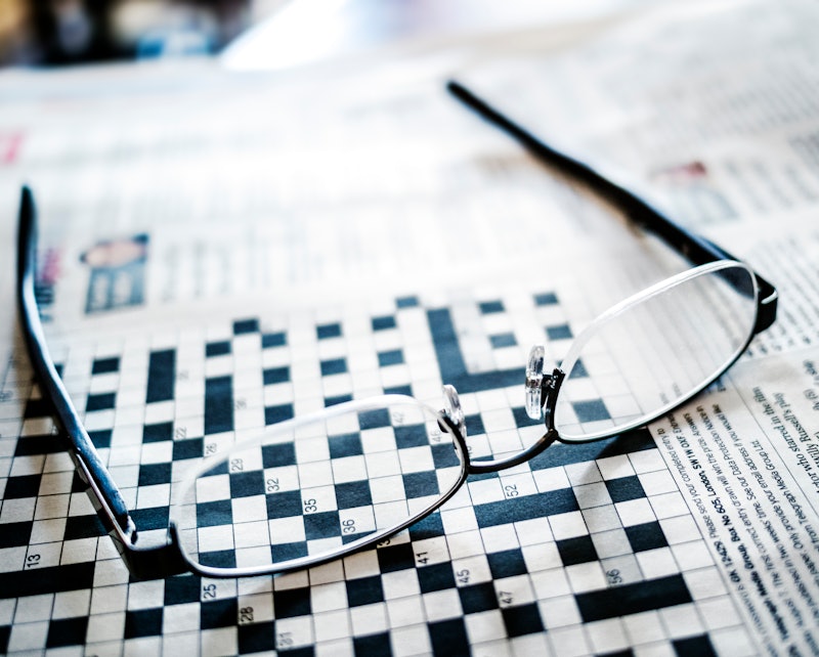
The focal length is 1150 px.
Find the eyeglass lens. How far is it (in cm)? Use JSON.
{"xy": [317, 486], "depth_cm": 20.9}
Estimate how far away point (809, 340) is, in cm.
22.7
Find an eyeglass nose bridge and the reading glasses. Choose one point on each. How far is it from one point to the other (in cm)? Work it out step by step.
Eyeglass nose bridge: pixel (532, 395), depth ~ 20.8 cm
Reading glasses: pixel (417, 440), depth ~ 21.5 cm
Offset across the image ~ 2.3 cm
Depth offset = 21.5 - 20.8 = 0.7 cm
Distance = sqrt(offset across the image**2 + depth offset**2) = sqrt(2.3**2 + 0.7**2) = 2.4 cm
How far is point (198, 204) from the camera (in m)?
0.272
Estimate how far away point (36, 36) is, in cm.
31.7
